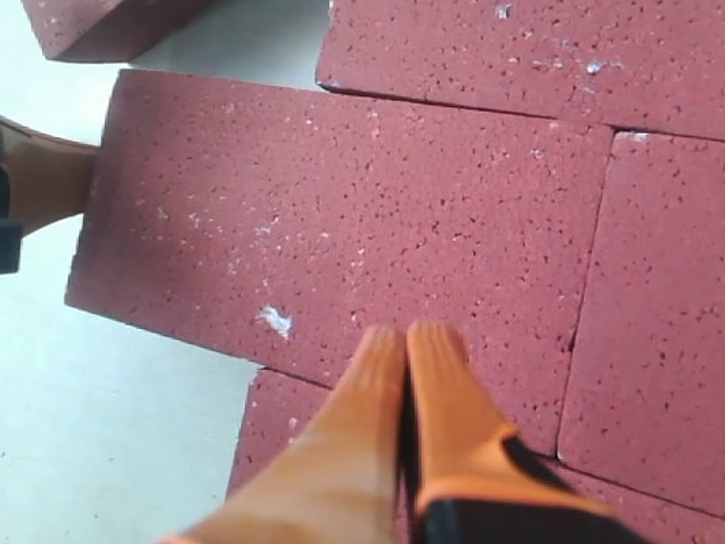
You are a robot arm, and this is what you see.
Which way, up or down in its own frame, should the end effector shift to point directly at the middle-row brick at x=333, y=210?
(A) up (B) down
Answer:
(B) down
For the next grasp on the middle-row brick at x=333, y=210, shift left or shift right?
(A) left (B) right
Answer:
(A) left
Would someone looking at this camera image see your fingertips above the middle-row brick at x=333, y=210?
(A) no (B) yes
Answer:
(A) no
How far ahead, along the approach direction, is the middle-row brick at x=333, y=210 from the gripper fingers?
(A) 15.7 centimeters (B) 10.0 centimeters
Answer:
(A) 15.7 centimeters
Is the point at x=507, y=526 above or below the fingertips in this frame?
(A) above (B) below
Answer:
(B) below
